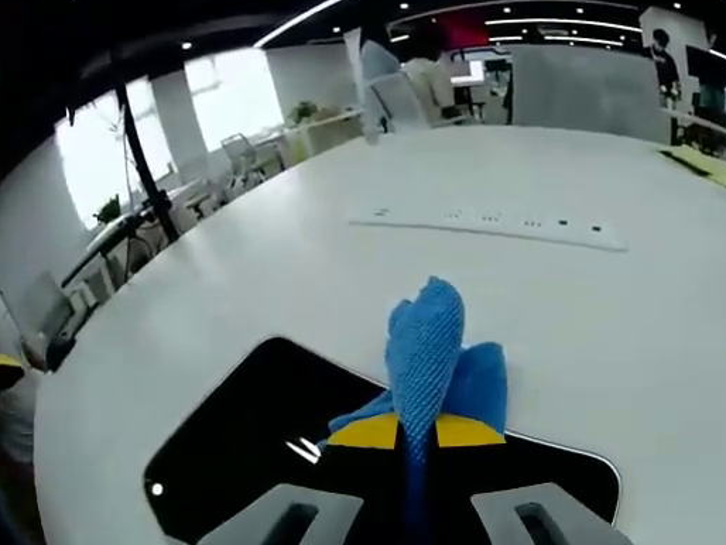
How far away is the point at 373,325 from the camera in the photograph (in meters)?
0.196

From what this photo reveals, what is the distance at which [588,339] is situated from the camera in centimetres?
13.1

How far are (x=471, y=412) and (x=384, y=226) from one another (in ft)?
0.788

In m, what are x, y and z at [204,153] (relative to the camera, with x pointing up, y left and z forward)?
(1.799, 2.462, 3.818)

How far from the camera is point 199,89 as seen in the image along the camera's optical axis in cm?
348.5

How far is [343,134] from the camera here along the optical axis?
3.677 metres

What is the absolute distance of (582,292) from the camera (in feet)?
0.526

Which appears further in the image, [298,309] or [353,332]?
[298,309]

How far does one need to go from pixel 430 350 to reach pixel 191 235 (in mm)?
606

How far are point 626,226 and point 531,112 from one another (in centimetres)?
64.5

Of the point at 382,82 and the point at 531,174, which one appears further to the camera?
the point at 382,82

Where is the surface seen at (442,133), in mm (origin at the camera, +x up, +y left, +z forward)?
(375, -204, 717)

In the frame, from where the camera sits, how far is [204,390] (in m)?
0.186

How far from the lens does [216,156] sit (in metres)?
3.971

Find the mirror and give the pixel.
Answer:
(249, 429)

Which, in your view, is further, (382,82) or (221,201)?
(221,201)

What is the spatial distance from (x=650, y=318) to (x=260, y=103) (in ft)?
17.755

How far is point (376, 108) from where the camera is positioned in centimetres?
174.2
